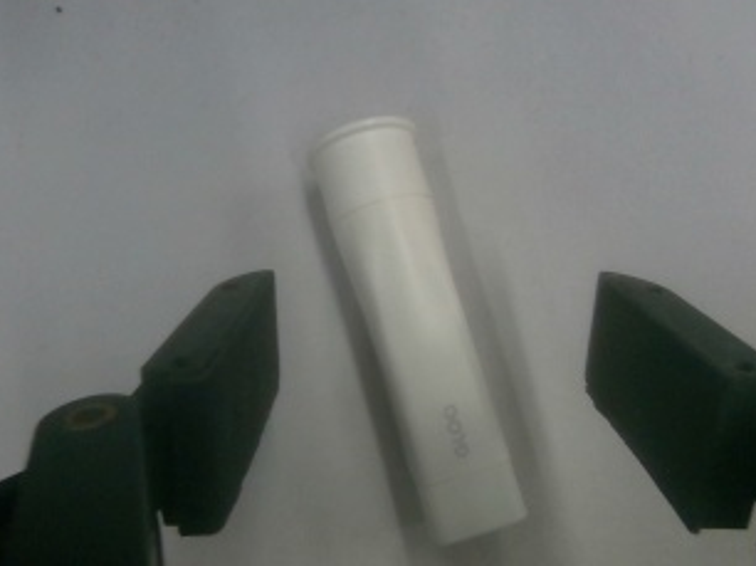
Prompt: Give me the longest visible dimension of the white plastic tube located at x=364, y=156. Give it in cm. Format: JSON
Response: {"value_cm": 8.6}

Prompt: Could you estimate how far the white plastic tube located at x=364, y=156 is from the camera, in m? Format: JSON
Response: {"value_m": 0.115}

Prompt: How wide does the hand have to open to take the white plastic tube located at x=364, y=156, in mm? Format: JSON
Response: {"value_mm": 19}

